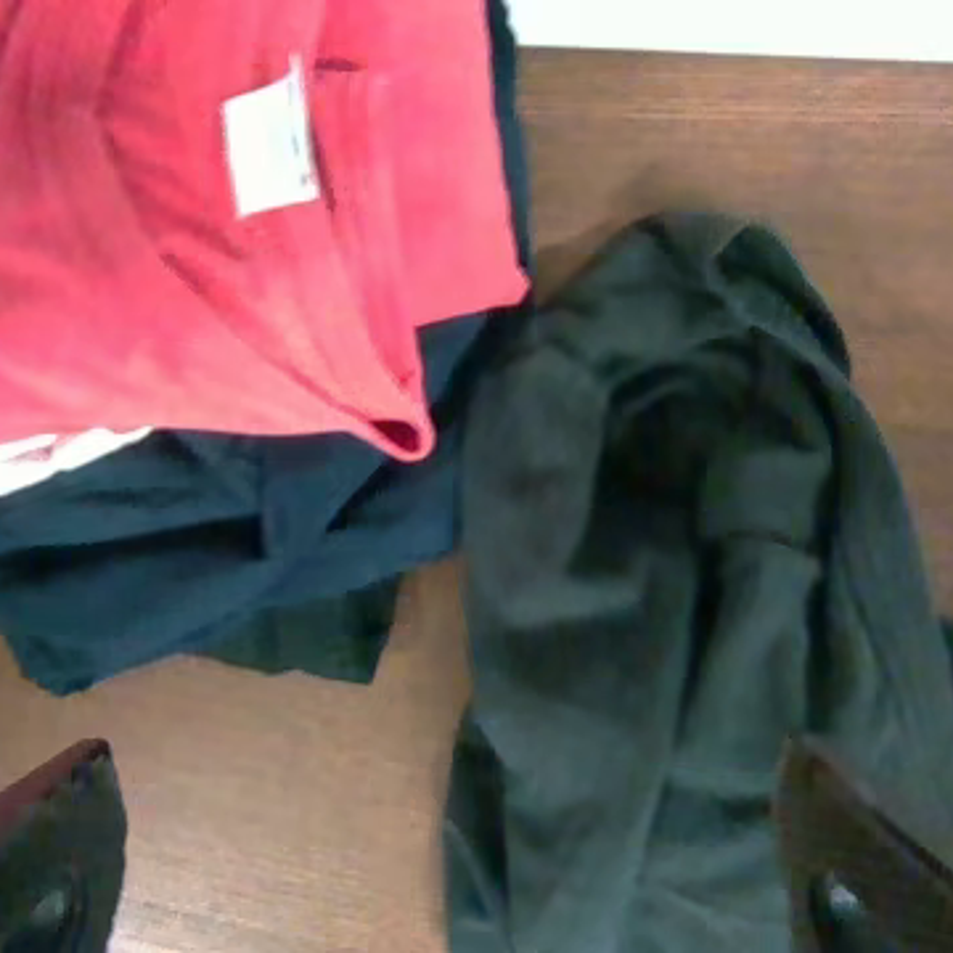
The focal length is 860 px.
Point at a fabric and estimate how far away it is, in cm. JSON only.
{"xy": [236, 541], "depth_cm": 29.5}
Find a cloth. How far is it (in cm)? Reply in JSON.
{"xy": [702, 618], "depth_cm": 31.7}
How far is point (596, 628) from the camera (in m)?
0.32
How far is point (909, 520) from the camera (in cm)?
29.7
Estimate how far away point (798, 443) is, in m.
0.32
